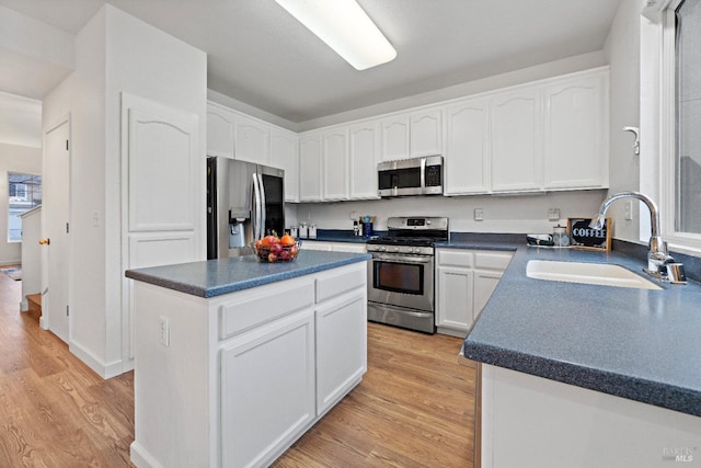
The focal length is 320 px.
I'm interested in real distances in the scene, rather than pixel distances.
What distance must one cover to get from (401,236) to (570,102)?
2045 millimetres

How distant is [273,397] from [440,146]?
9.36ft

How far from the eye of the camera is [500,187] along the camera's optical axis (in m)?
3.06

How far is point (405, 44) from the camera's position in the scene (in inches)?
108

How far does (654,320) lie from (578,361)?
0.39m

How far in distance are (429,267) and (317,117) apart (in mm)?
2846

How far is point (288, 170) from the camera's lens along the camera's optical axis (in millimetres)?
4281

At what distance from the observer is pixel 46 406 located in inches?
75.3

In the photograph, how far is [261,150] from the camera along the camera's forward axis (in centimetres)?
386

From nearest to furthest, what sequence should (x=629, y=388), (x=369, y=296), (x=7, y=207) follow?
(x=629, y=388) → (x=369, y=296) → (x=7, y=207)

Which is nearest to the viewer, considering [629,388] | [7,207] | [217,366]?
[629,388]

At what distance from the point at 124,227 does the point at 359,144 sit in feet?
8.47

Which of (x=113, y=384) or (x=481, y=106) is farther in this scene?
(x=481, y=106)

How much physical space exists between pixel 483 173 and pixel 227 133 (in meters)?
2.72

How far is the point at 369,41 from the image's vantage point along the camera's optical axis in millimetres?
2564

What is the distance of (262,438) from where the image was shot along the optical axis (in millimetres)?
1385

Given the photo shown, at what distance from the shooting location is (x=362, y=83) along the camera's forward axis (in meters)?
3.51

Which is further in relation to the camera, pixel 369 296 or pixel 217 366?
pixel 369 296

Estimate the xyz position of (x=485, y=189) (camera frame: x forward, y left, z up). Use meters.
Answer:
(3.13, -1.34, 0.44)

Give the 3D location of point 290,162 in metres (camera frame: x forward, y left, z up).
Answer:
(4.32, 0.81, 0.97)

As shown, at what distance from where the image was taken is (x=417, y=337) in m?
3.08

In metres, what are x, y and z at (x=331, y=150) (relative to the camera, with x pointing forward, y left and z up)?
(4.13, 0.25, 1.09)

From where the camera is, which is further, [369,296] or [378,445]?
[369,296]
